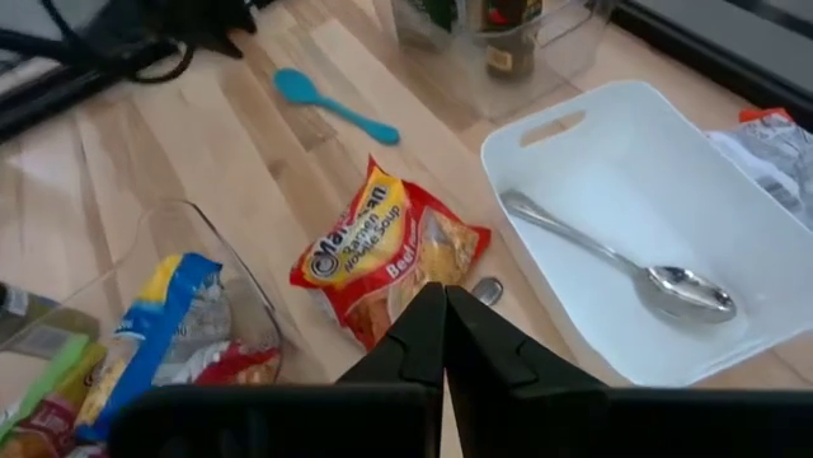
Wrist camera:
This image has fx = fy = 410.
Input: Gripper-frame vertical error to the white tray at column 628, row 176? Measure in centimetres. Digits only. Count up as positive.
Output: -2.3
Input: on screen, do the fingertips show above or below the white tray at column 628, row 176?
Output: Below.
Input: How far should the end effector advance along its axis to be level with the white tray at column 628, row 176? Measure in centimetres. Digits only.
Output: 25.0
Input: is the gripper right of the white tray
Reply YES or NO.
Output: NO.
